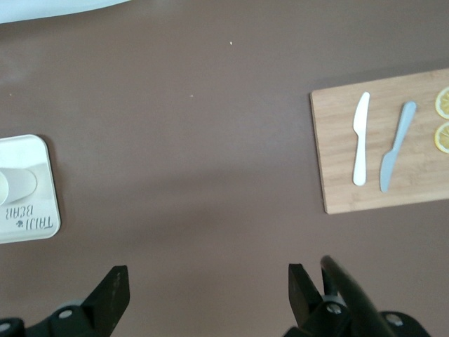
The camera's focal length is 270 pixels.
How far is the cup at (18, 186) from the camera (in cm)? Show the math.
True span ≈ 6.1 cm
Edges: (18, 168), (18, 199)
Span in pixels = 199 - 168 = 31 px
Distance = focal length · true span / span in pixels = 270 · 6.1 / 31 = 53.1 cm
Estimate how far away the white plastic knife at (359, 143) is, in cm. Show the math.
True span ≈ 17.0 cm
Edges: (357, 185), (362, 94)
Span in pixels = √((362 - 357)² + (185 - 94)²) = 91 px
Distance = focal length · true span / span in pixels = 270 · 17.0 / 91 = 50.4 cm
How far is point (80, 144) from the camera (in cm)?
56.2
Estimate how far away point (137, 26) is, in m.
0.535
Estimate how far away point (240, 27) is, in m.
0.520
